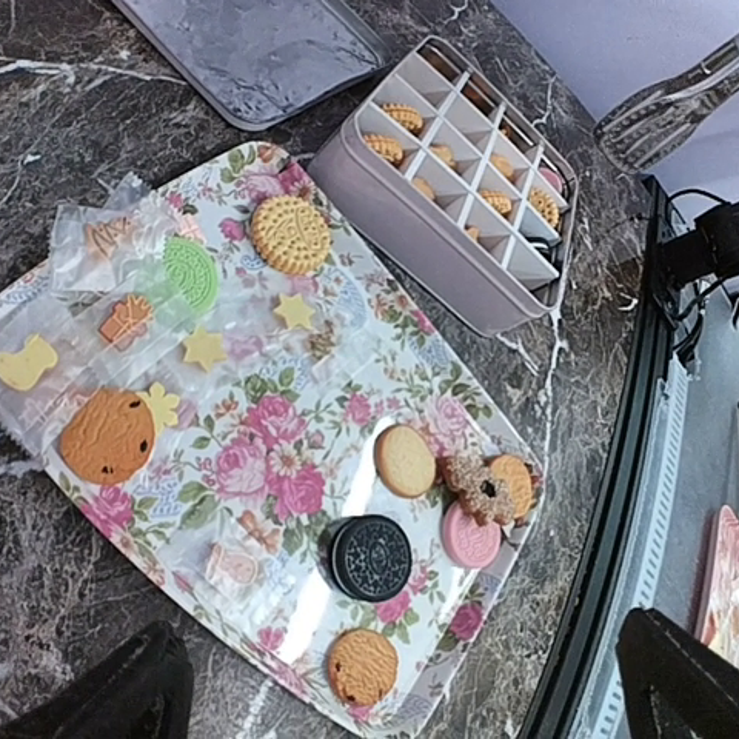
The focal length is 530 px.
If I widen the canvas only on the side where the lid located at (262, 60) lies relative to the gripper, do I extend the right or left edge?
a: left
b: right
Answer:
a
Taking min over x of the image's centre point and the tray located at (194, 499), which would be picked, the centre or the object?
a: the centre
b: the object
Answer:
b
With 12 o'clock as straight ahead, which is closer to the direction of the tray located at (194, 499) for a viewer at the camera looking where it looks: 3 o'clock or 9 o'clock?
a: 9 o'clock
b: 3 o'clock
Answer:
a
